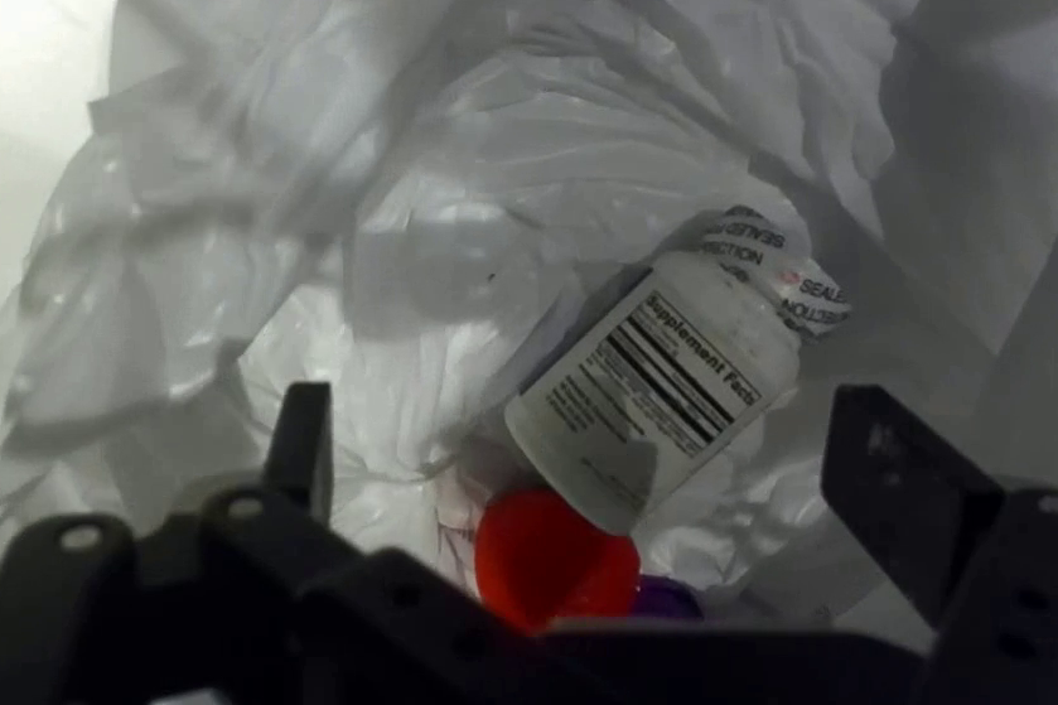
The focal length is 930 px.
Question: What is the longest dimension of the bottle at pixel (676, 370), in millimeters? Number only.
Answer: 82

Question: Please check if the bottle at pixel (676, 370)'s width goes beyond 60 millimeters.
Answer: No.

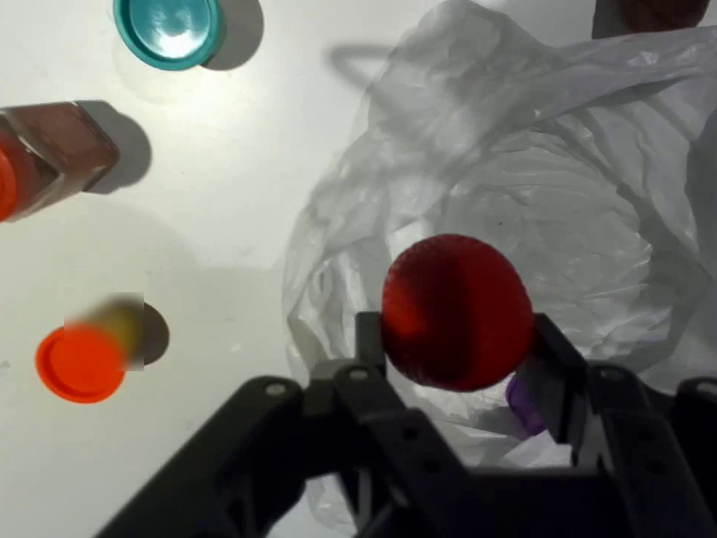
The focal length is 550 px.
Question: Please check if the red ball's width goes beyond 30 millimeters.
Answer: Yes.

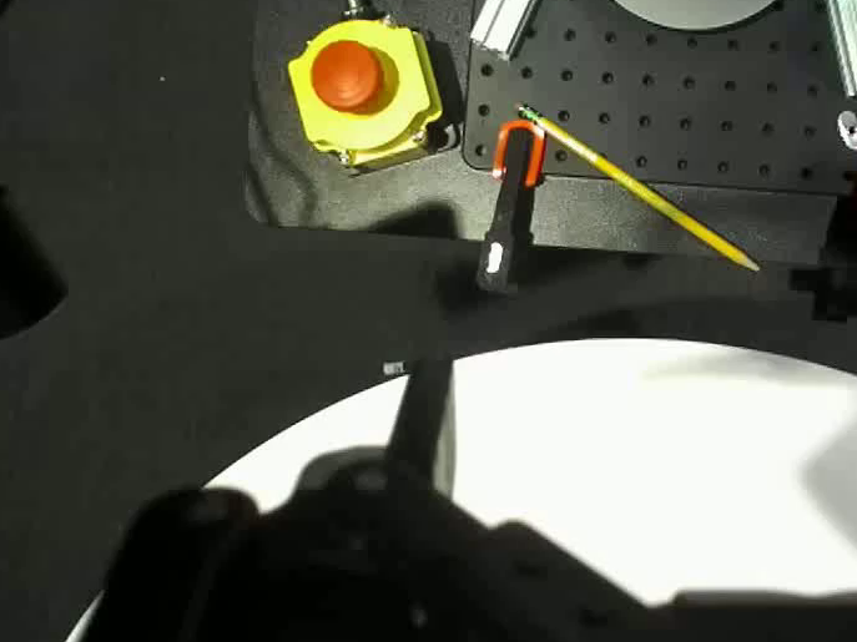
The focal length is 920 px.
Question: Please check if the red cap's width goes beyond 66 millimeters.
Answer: No.

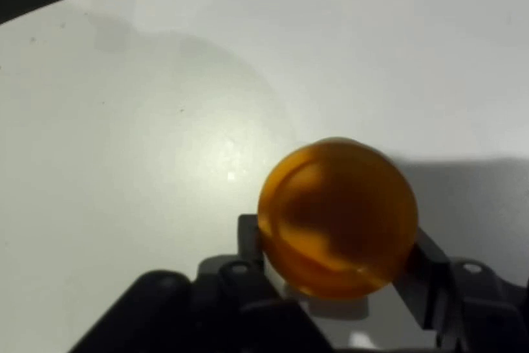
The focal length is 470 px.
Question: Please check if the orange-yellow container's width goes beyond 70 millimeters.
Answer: No.

